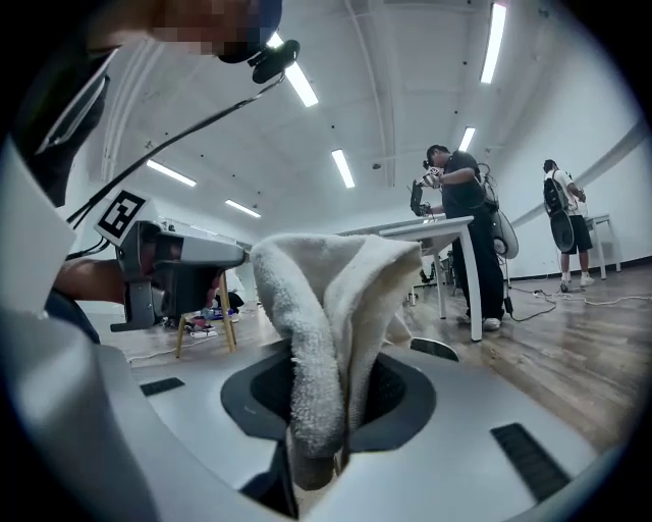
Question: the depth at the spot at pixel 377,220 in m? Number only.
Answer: 4.4

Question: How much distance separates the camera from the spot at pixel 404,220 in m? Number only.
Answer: 4.1

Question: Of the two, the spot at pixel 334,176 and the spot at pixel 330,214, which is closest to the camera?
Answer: spot at pixel 334,176

